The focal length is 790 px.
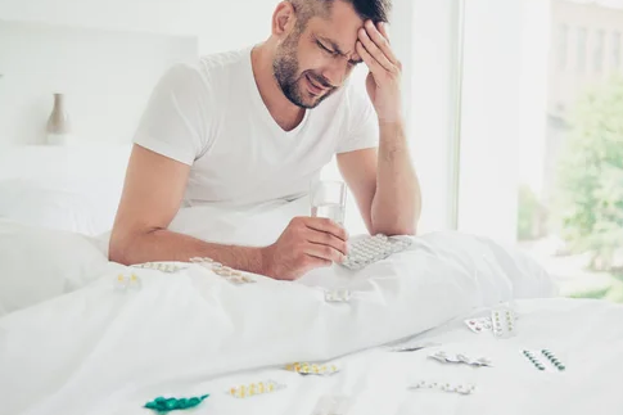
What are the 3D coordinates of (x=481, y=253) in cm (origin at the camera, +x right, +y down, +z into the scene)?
(32, 9, 149)

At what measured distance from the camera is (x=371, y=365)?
1.13 metres

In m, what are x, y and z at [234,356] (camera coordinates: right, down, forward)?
(-0.11, 0.21, 1.10)

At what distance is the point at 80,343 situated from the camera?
3.31 ft

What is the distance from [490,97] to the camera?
4.21m

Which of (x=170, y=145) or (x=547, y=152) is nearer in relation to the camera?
(x=170, y=145)

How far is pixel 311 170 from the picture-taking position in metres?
1.96

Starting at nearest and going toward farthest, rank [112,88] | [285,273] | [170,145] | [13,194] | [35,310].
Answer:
1. [35,310]
2. [285,273]
3. [170,145]
4. [13,194]
5. [112,88]

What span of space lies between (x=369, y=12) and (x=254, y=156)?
0.43 meters

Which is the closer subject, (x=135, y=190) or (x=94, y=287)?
(x=94, y=287)

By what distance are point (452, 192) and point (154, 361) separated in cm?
336

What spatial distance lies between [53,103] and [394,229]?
6.25 ft

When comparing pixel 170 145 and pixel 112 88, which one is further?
pixel 112 88

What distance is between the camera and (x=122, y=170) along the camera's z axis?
3.30 meters

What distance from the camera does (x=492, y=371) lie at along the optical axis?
111 cm

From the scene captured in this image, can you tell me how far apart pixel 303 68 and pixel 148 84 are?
6.04ft

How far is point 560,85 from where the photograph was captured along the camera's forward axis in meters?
4.01

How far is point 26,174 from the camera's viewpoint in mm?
3095

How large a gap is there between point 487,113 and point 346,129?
231 centimetres

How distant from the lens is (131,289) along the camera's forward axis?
1.12 m

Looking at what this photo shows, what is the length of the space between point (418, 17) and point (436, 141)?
2.15 feet

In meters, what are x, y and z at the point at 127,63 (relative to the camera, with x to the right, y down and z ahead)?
(-0.81, -0.63, 3.46)

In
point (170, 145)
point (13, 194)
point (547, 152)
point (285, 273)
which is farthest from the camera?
point (547, 152)
